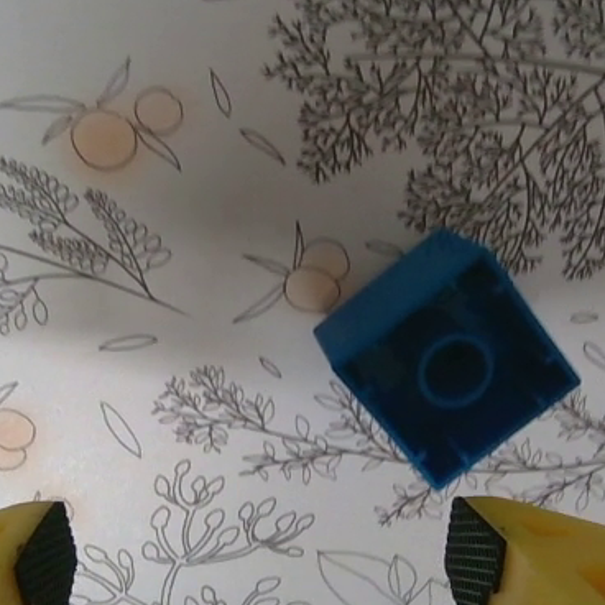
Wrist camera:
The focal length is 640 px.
camera-to-small blue lego brick at [438, 347] distance (cm):
10.8
true width of the small blue lego brick at [438, 347] (cm):
3.1
